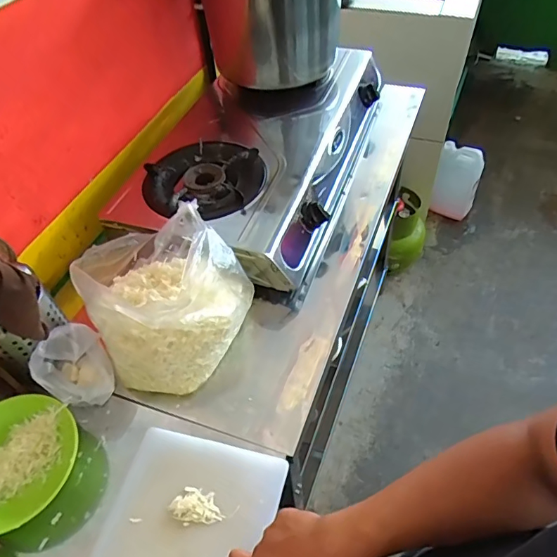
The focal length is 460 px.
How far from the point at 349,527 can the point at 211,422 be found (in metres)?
0.28

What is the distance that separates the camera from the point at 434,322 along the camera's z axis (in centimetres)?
164.1

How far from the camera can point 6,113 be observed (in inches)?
27.38

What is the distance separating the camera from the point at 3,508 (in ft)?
1.94

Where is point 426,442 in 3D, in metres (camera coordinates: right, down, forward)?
(0.451, 0.498, 1.393)

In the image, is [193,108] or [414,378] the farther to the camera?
[414,378]

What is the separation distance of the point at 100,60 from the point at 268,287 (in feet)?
1.66

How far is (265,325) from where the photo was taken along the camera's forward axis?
86.1 cm

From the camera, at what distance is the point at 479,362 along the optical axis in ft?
5.04

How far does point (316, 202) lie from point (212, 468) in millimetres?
459

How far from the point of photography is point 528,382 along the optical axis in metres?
1.46

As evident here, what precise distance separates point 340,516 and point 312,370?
26.3 centimetres

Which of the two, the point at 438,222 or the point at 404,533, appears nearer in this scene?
the point at 404,533

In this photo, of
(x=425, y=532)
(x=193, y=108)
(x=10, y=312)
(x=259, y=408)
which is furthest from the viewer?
(x=193, y=108)

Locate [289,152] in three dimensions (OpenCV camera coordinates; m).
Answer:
(0.025, -0.283, 1.048)

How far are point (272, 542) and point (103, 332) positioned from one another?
0.36 metres

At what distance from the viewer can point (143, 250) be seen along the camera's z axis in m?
0.73

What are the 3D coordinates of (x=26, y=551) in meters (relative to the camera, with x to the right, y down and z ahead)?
(-0.337, 0.365, 0.624)

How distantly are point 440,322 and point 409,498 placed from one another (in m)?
1.30

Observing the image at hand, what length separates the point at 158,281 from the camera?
689mm

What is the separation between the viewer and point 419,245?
170.7cm

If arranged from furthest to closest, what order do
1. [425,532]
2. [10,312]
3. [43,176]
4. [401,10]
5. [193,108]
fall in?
[401,10], [193,108], [43,176], [10,312], [425,532]

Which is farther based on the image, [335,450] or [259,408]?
[335,450]
